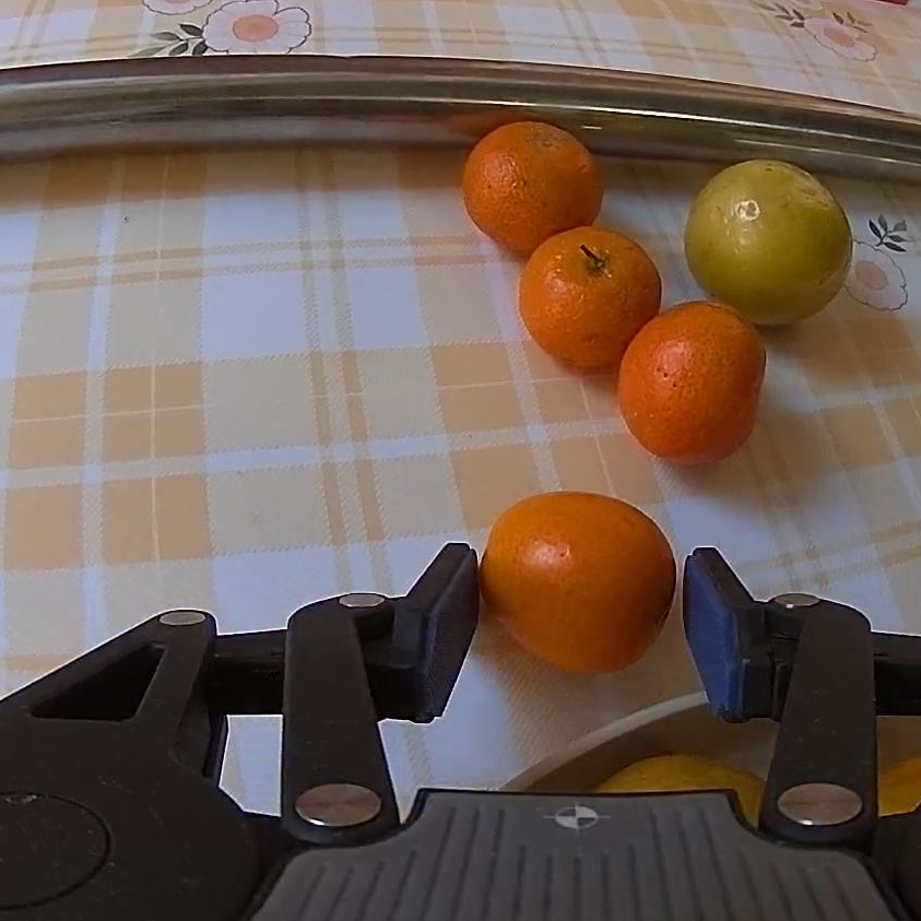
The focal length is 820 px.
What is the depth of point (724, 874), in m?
0.052
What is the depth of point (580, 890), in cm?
5.1
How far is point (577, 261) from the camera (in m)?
0.193
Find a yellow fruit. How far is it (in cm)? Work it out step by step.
Pixel: (766, 235)
Endpoints: (697, 195), (841, 287)
Apparent size = sqrt((841 - 697)^2 + (287 - 195)^2) = 171 px
Real size: about 4.7 cm
Depth = focal length * real size / apparent size = 820 * 4.7 / 171 = 22.5 cm
